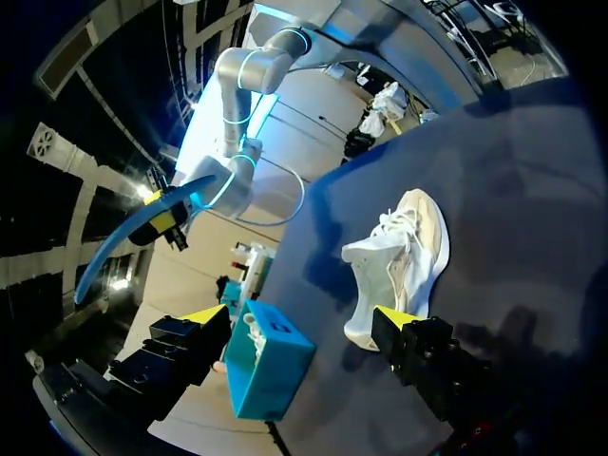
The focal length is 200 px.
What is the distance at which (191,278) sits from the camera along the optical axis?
7.393 feet

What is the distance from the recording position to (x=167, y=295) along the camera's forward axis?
216.6 cm

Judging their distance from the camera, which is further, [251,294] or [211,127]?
[251,294]

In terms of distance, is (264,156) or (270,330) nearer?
(270,330)

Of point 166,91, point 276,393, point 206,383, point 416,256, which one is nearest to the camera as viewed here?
point 416,256

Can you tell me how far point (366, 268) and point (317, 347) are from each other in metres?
0.293

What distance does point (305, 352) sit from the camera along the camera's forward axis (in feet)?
1.480

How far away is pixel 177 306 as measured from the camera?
2212mm

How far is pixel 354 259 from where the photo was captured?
293mm

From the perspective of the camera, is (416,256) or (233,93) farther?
(233,93)

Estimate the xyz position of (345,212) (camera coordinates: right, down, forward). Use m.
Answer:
(0.138, -0.066, 0.627)

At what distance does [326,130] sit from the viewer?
236.7 centimetres

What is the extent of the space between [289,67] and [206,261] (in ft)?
7.669

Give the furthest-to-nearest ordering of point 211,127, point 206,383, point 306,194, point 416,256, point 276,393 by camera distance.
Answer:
point 206,383 > point 211,127 > point 306,194 > point 276,393 > point 416,256

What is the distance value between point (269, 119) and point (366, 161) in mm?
1965

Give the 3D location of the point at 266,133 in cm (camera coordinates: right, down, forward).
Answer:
(-41.8, -117.3, 214.0)

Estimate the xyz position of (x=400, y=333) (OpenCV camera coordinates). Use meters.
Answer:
(0.042, 0.043, 0.071)

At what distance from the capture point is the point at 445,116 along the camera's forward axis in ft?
1.125

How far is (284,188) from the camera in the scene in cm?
230.8

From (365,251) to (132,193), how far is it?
560.2 centimetres

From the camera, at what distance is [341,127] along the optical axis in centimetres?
242.1

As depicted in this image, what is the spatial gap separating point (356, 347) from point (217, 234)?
7.282 feet

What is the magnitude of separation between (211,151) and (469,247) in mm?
1937
